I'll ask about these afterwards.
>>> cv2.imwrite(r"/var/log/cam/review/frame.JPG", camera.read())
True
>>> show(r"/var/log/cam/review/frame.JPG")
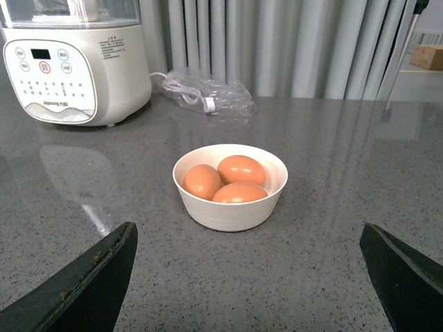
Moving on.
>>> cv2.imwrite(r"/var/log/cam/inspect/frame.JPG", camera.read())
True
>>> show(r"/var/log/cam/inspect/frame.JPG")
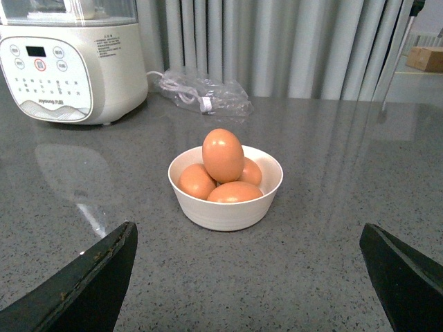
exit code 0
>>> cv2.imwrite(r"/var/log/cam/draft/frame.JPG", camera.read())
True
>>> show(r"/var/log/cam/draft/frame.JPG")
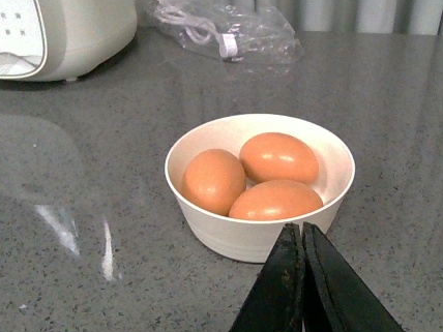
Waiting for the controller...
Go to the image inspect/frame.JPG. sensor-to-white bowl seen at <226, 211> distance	24.5 centimetres
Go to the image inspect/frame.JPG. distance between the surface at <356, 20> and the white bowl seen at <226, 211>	56.7 centimetres
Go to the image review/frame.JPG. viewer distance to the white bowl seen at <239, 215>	24.9 centimetres
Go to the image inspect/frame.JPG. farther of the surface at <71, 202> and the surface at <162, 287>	the surface at <71, 202>
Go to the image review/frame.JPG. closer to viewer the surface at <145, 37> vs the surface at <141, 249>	the surface at <141, 249>
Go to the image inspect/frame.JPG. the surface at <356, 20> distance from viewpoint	58.3 centimetres
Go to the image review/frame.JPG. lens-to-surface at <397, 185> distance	34.8 centimetres
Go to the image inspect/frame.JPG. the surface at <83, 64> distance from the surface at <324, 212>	39.9 centimetres
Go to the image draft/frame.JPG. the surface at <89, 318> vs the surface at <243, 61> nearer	the surface at <89, 318>
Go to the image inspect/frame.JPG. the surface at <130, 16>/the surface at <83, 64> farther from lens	the surface at <130, 16>
